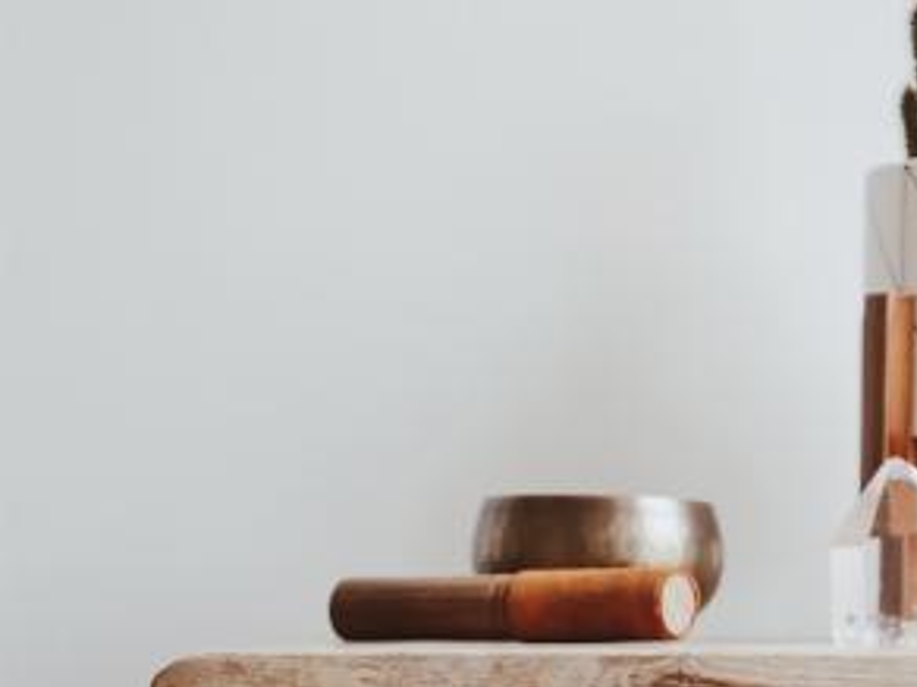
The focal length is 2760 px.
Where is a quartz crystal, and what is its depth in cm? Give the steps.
Position in the image: (896, 566)
Opposite edges: (890, 644), (902, 459)
Size in pixels = √((902 − 890)² + (644 − 459)²) = 185 px
Actual size ≈ 7.8 cm
Distance = focal length × actual size ÷ size in pixels = 2760 × 7.8 ÷ 185 = 116.4 cm
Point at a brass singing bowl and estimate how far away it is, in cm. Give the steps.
Position in the image: (598, 534)
Opposite edges: (475, 528), (720, 544)
Size in pixels = √((720 − 475)² + (544 − 528)²) = 246 px
Actual size ≈ 10.8 cm
Distance = focal length × actual size ÷ size in pixels = 2760 × 10.8 ÷ 246 = 121.2 cm
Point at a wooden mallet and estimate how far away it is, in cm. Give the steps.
Position in the image: (519, 607)
Opposite edges: (331, 610), (698, 600)
Size in pixels = √((698 − 331)² + (610 − 600)²) = 367 px
Actual size ≈ 14.8 cm
Distance = focal length × actual size ÷ size in pixels = 2760 × 14.8 ÷ 367 = 111.3 cm
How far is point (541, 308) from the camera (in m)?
1.399
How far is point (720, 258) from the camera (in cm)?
139.6
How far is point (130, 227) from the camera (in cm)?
140.5
